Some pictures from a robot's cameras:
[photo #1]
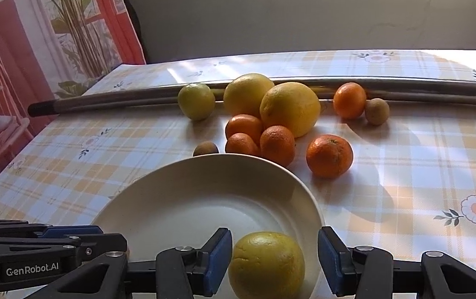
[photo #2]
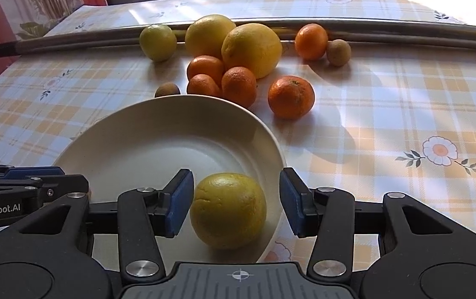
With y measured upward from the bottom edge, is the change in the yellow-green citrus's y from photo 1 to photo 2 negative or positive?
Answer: Positive
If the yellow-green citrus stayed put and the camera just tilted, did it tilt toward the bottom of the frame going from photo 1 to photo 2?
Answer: Yes
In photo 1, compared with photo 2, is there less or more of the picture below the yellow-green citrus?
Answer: Less
